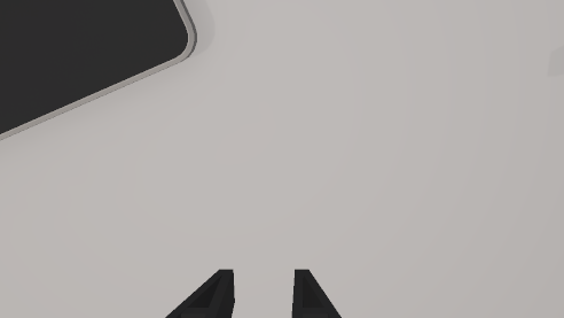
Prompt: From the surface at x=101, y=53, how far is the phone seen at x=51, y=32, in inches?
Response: 0.8 inches

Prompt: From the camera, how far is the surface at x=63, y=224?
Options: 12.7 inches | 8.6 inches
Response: 8.6 inches

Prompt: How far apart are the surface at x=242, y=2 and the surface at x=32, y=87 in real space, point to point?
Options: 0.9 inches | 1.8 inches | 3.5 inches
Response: 3.5 inches

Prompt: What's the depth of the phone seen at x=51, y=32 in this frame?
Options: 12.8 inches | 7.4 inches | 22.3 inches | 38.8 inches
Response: 7.4 inches

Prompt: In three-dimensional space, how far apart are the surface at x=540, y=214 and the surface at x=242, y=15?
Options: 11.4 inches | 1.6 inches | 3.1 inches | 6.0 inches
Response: 6.0 inches

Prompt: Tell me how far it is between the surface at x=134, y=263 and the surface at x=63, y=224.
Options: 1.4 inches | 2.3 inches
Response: 1.4 inches

